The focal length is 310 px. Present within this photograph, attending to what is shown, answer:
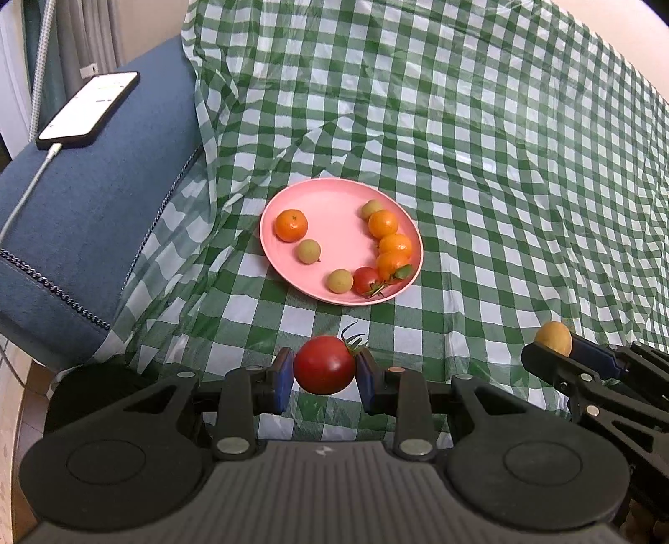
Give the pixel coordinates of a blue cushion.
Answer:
(82, 196)

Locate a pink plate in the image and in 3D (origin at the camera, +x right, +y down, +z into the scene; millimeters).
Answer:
[334, 200], at (12, -108, 413)

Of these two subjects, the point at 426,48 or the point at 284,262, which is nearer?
the point at 284,262

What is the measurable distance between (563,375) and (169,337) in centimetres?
31.1

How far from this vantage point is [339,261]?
14.24 inches

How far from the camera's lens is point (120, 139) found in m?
0.240

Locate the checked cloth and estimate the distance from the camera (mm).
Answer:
(502, 168), 536 mm

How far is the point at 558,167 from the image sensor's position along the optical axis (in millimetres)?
527

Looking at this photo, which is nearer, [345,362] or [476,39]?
[345,362]

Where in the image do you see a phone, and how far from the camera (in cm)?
[89, 109], 21.7 cm

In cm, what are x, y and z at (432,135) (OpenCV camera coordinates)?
(21.2, -28.7, 54.9)

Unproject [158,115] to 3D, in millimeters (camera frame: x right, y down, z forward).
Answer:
(-196, -192, 288)

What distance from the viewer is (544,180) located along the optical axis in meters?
0.521

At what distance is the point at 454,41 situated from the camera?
0.468m

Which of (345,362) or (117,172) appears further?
(117,172)

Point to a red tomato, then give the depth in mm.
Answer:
(323, 363), 131 mm

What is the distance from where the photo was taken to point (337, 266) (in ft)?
1.171

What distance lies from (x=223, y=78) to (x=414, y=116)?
0.373 m

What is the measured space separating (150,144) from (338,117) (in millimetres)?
375

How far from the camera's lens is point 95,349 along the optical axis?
0.677ft

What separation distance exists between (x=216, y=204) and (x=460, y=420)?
1.173 ft

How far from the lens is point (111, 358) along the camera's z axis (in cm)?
22.4
